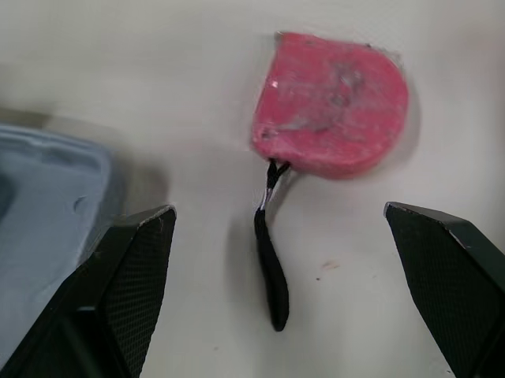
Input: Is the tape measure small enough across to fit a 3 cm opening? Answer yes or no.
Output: no
